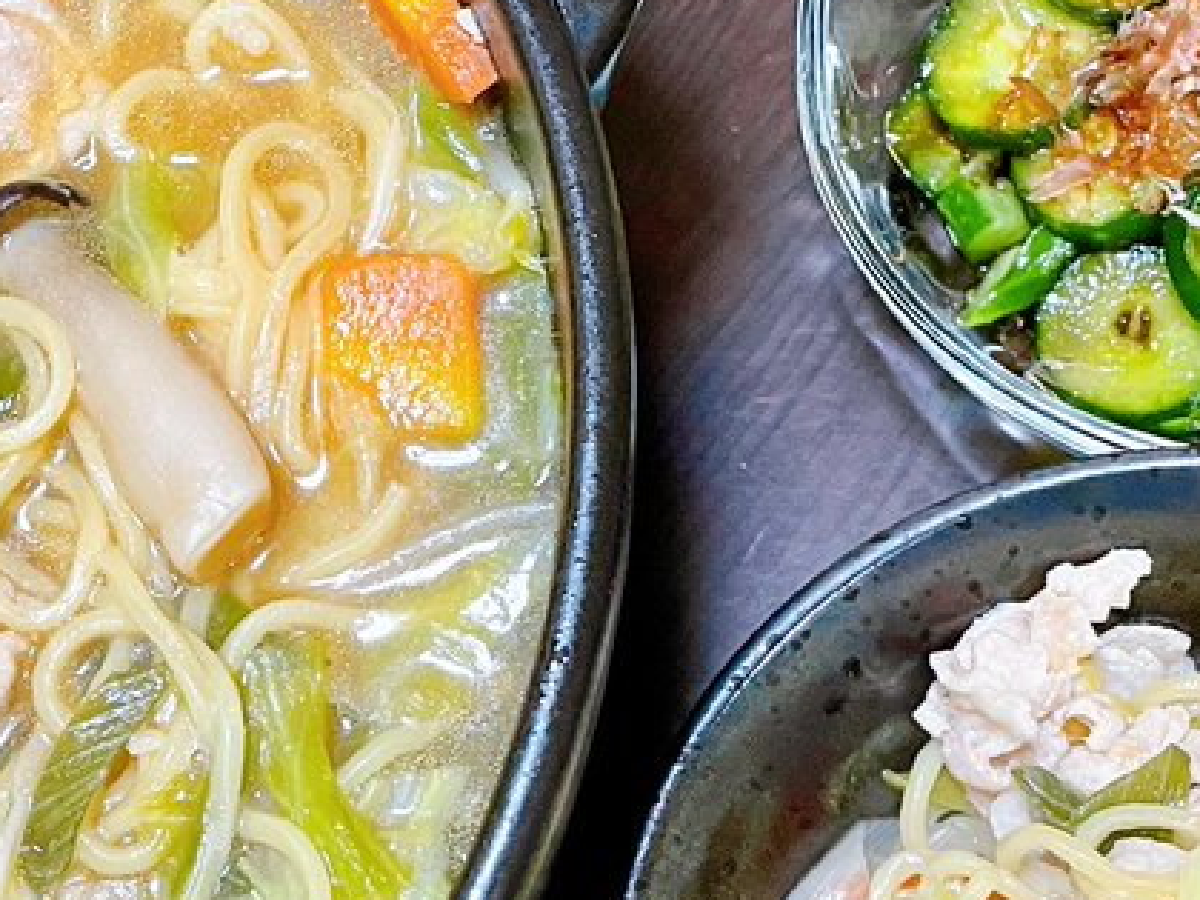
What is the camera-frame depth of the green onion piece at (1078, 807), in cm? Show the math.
Opposite edges: (1027, 803), (1192, 779)
Actual span across the view ~ 2.1 cm
Span in the image = sqrt((1192 - 1027)**2 + (803 - 779)**2) = 167 px
Focal length ~ 3510 px
Distance = focal length * actual span / span in the image = 3510 * 2.1 / 167 = 44.1 cm
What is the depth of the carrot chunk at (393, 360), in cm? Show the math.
Opposite edges: (412, 253), (412, 443)
Actual span across the view ~ 2.4 cm
Span in the image = 443 - 253 = 190 px
Distance = focal length * actual span / span in the image = 3510 * 2.4 / 190 = 44.3 cm
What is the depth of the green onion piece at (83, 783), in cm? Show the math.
Opposite edges: (145, 651), (24, 878)
Actual span across the view ~ 3.1 cm
Span in the image = sqrt((145 - 24)**2 + (878 - 651)**2) = 257 px
Distance = focal length * actual span / span in the image = 3510 * 3.1 / 257 = 42.3 cm
